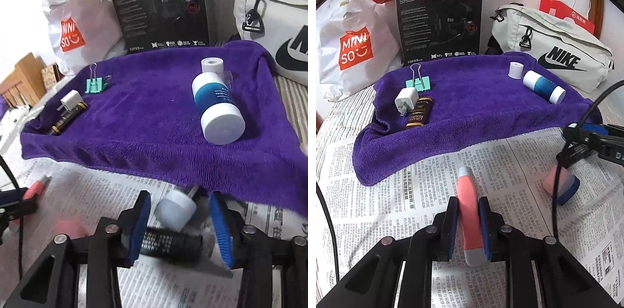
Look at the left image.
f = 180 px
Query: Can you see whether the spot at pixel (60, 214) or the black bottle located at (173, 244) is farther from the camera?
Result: the spot at pixel (60, 214)
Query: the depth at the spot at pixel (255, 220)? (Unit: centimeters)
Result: 10.2 centimeters
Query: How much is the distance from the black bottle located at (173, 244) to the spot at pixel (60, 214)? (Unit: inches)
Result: 4.7 inches
